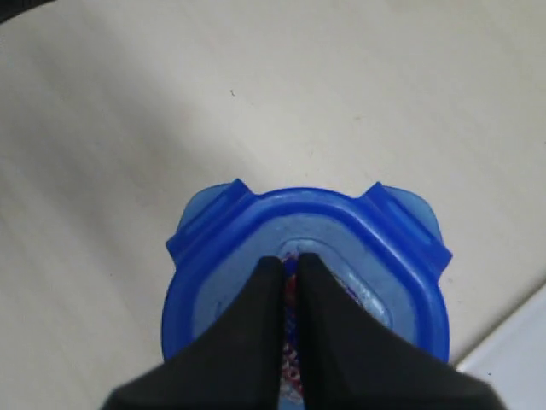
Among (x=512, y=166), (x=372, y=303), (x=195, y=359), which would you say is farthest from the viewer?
(x=512, y=166)

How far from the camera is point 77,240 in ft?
1.082

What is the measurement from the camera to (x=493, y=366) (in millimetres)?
297

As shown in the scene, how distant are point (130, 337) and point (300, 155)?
0.188 meters

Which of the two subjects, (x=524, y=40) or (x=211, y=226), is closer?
(x=211, y=226)

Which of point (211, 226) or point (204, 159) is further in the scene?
point (204, 159)

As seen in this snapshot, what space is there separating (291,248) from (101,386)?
0.814ft

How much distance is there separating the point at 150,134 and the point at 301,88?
128 millimetres

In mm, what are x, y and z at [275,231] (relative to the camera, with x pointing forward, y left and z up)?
(143, -1, -14)

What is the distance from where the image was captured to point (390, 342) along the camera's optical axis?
70mm

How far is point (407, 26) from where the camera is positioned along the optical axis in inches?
13.63

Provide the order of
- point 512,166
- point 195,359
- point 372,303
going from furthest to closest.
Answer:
1. point 512,166
2. point 372,303
3. point 195,359

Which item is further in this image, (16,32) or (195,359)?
(16,32)

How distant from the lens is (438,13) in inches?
13.66

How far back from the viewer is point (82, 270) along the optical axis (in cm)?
32.6

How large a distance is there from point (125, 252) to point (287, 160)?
0.144 meters

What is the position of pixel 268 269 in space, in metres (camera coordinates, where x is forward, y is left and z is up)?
(0.104, 0.001, -0.020)

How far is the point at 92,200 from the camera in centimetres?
33.4

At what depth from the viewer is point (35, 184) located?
33.8 centimetres

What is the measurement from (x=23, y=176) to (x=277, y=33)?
236 mm

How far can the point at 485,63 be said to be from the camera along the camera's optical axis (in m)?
0.337

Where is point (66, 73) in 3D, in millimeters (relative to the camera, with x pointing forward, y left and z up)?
(353, 171, 96)

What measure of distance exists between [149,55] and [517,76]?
296mm
